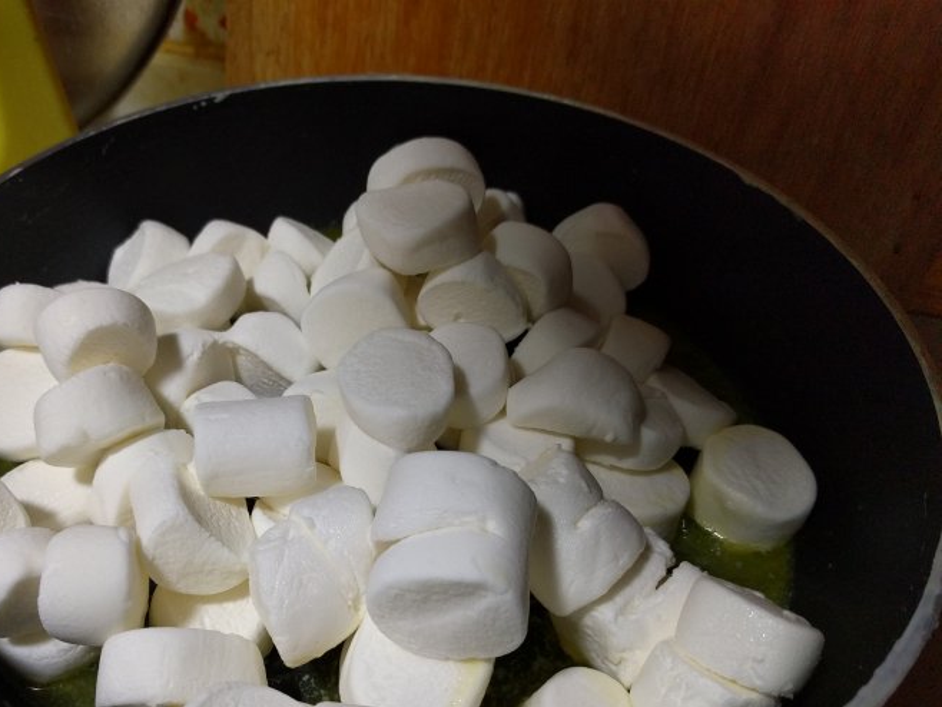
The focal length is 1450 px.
Query: Estimate the camera's range to the marshmallow located at (x=168, y=670).
(A) 453 mm (B) 798 mm (C) 257 mm
Result: C
Query: Where along the depth axis is the surface at (x=634, y=627), counting from the camera?
(A) 270 mm (B) 168 mm (C) 432 mm (D) 105 mm
Result: A
Query: What is the distance between the camera and the surface at (x=331, y=457)?
(A) 189 mm (B) 468 mm (C) 735 mm (D) 298 mm
Result: D
